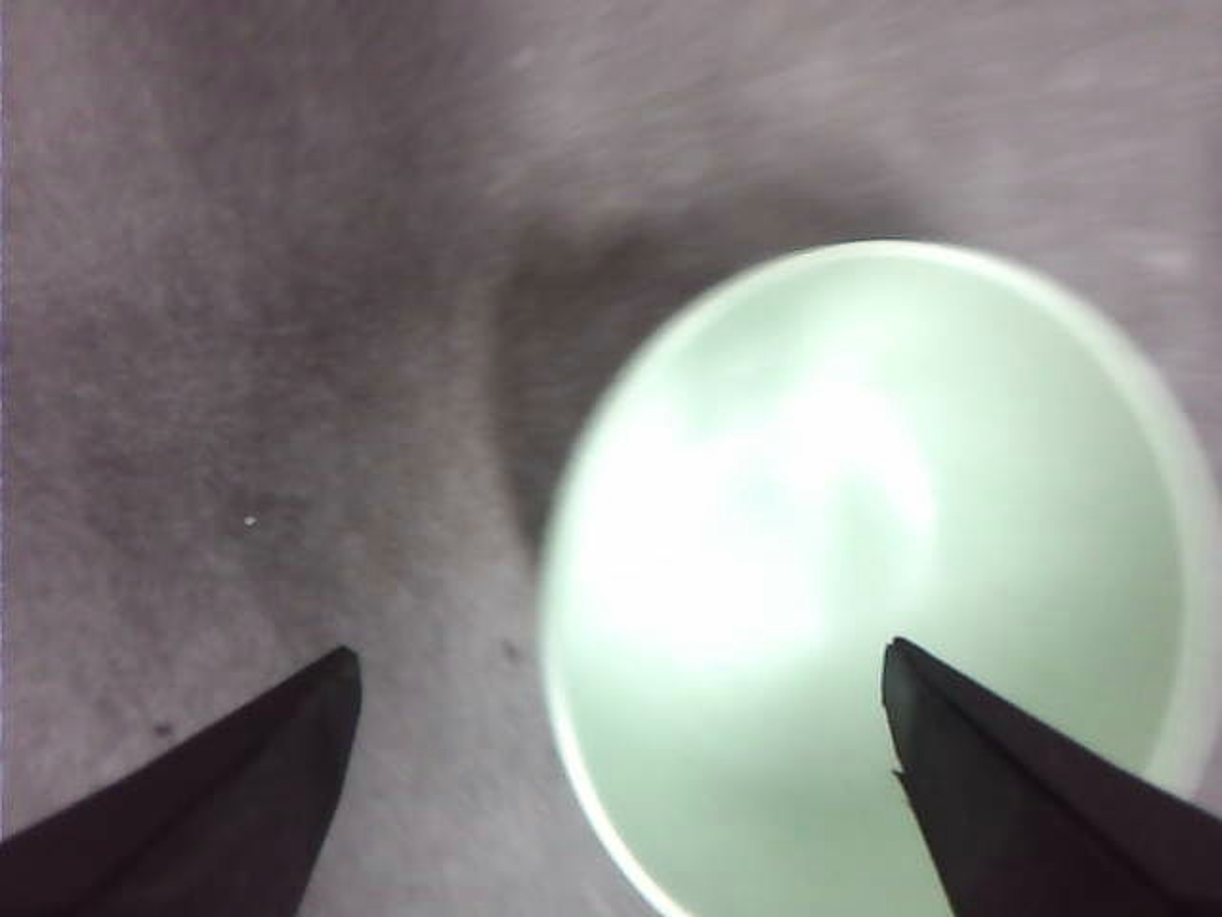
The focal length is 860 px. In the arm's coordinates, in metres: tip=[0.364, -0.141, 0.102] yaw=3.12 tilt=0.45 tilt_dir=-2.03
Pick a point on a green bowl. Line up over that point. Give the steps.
Green bowl: pixel (881, 440)
Going straight down, the gripper lands at: (594, 634)
Offset right in the picture: about 0.073 m
Offset up in the picture: about 0.038 m
Picture right, in the arm's axes = (cos(yaw), sin(yaw)) = (cos(3.12), sin(3.12)) = (-1.000, 0.022)
Picture up, in the arm's axes = (-sin(yaw), cos(yaw)) = (-0.022, -1.000)
Move = offset right * picture right + offset up * picture up = 0.073 * (-1.000, 0.022) + 0.038 * (-0.022, -1.000) = (-0.074, -0.036) m
Goal = tip + move = (0.364, -0.141) + (-0.074, -0.036) = (0.290, -0.177) m
Length of the move = sqrt((-0.074)^2 + (-0.036)^2) = 0.082 m
Lined up already (within 0.02 m)? 0.082 >= 0.02, so no
